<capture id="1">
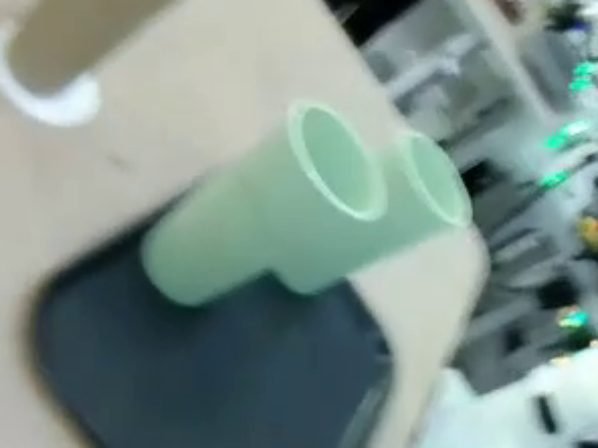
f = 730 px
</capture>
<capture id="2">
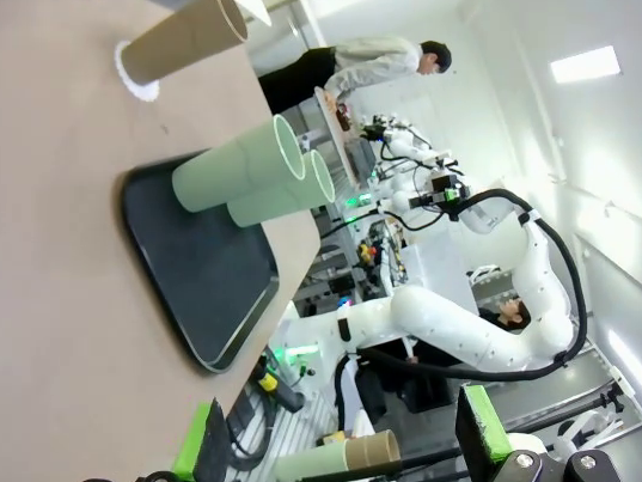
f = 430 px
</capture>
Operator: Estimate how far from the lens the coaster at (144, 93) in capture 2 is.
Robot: That's 54.1 cm.
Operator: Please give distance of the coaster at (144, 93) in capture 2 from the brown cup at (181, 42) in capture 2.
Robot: About 10.0 cm, straight-line.
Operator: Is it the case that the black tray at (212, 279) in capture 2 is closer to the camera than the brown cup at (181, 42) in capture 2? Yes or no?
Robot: no
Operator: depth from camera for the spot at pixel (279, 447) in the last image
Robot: The depth is 87.1 cm.
